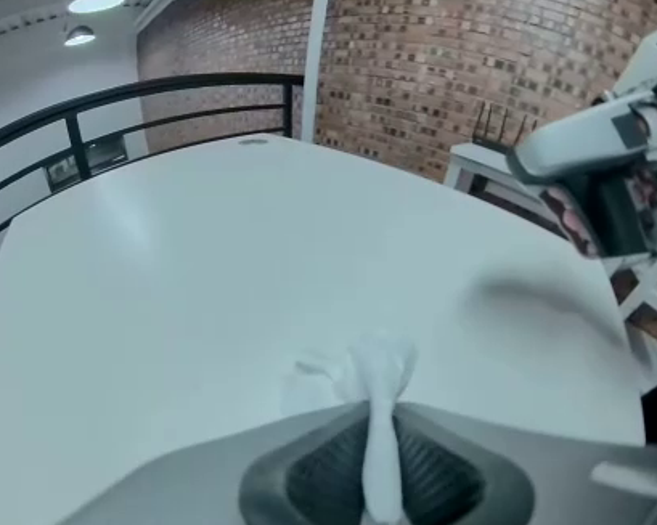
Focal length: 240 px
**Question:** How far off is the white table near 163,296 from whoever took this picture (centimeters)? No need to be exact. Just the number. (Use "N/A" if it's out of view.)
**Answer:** 16

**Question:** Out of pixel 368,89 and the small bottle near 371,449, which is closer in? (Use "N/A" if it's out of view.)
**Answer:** N/A

